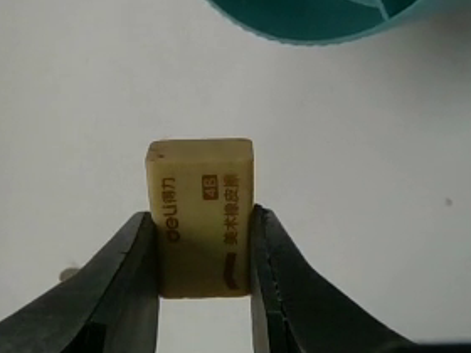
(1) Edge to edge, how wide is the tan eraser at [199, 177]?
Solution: 0.020 metres.
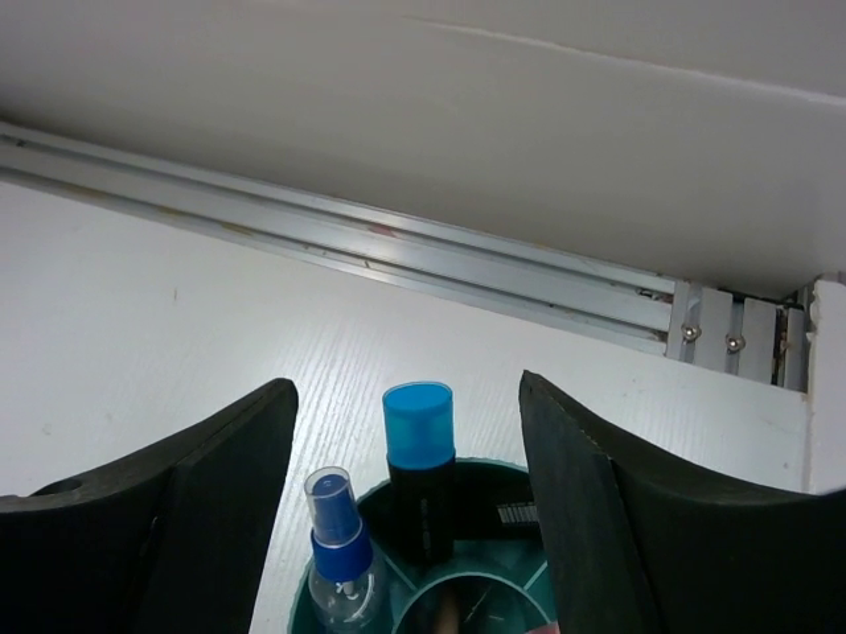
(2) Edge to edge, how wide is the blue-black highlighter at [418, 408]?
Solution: 0.025 metres.
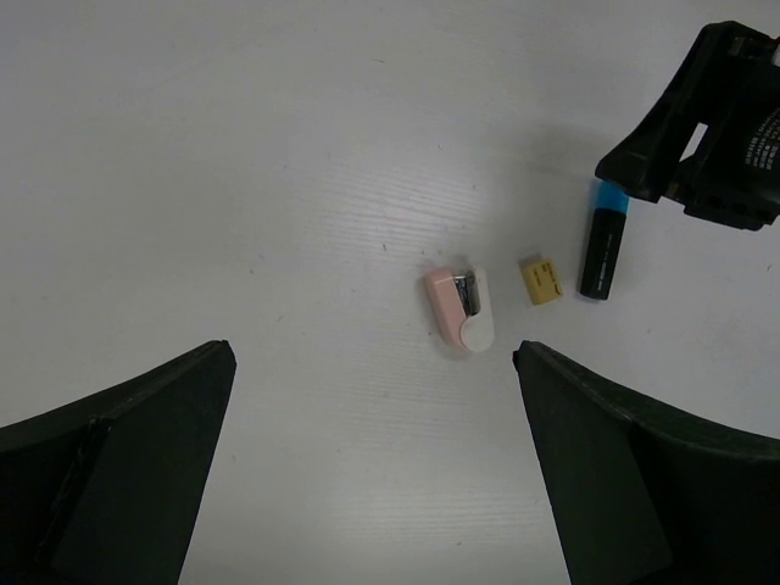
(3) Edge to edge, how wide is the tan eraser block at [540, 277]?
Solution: 0.025 metres.
